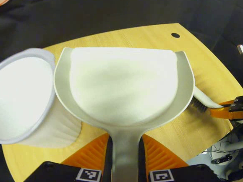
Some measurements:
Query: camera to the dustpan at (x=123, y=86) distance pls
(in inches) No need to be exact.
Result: 7 inches
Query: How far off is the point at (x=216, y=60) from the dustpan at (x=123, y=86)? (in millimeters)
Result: 414 millimeters
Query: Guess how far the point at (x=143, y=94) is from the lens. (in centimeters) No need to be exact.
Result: 16 centimeters
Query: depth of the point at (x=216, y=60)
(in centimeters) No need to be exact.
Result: 38 centimeters
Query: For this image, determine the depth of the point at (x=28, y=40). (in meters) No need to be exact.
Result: 0.35 meters
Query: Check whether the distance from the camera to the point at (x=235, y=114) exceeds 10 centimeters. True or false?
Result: True
